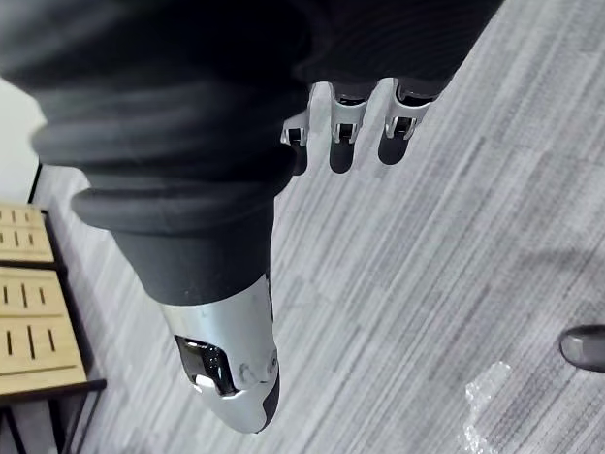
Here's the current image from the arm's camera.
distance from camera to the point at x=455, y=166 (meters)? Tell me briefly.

From the lens, the point at x=455, y=166 is about 0.634 m away.

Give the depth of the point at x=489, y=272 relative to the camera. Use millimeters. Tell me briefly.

Along the camera's viewing axis, the point at x=489, y=272 is 557 mm out.

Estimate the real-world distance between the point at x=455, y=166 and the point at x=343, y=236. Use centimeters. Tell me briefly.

A string stretched from the point at x=455, y=166 to the point at x=343, y=236 would measure 29.9 cm.

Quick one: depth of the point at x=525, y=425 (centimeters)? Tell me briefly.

From the viewpoint of this photo, the point at x=525, y=425 is 48.3 cm away.

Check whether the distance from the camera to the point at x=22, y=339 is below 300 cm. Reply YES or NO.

YES.

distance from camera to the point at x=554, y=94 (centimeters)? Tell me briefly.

The point at x=554, y=94 has a depth from the camera of 55.1 cm.

